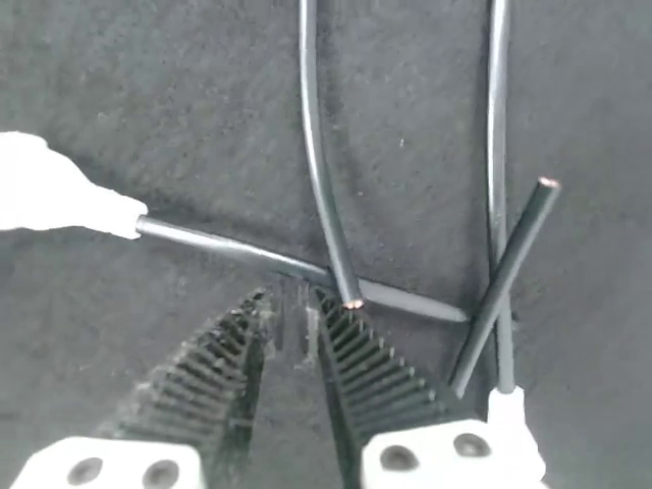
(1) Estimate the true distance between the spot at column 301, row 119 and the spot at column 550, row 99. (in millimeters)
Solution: 72
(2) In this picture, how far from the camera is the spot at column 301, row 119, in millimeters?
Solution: 129
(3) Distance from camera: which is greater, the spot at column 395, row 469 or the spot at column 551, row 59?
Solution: spot at column 551, row 59
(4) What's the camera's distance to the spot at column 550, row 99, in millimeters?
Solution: 134
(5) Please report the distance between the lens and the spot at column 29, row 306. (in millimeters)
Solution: 138
